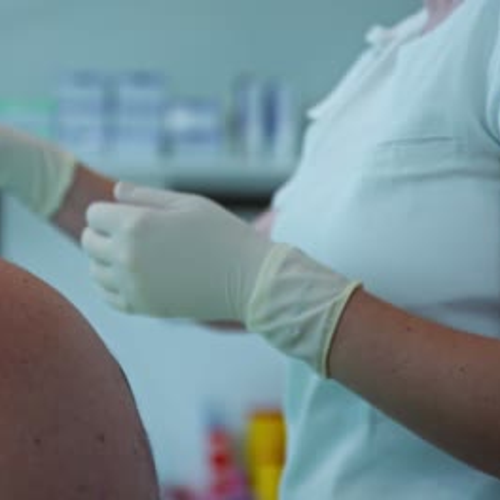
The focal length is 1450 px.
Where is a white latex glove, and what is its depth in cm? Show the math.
Pixel: (211, 269)
Edge pixels: (88, 222), (338, 319)
Size in pixels = √((338 - 88)² + (319 - 222)²) = 268 px
True size ≈ 17.0 cm
Distance = focal length · true size / size in pixels = 1450 · 17.0 / 268 = 92.0 cm
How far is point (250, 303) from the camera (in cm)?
89.7
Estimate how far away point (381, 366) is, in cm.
82.7
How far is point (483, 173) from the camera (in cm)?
88.9
